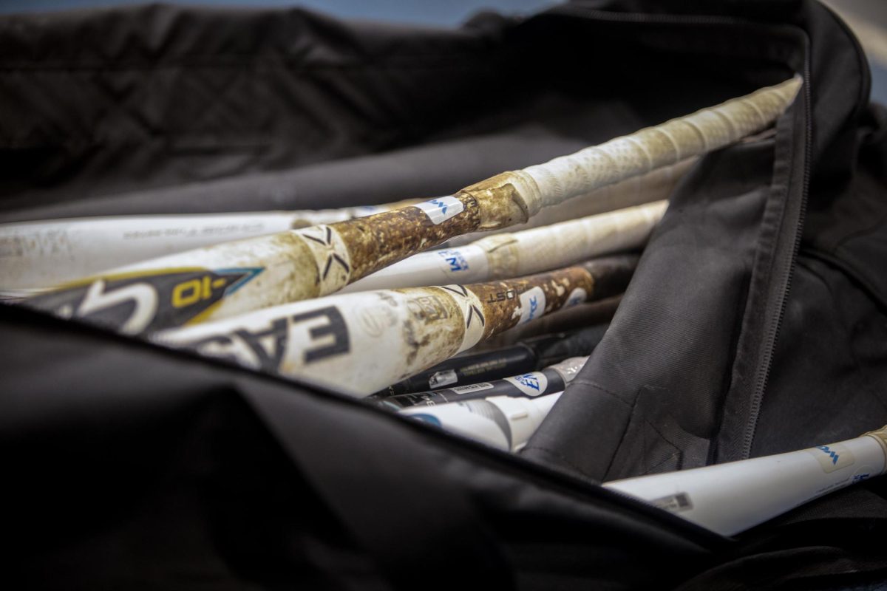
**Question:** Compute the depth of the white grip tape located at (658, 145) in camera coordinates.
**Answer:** 68.8 cm.

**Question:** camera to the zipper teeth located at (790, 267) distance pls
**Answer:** 62.9 cm.

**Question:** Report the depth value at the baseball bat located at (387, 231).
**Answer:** 54.9 cm.

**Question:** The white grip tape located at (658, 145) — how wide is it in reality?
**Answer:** 3.3 cm.

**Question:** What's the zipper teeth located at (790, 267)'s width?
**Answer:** 0.8 cm.

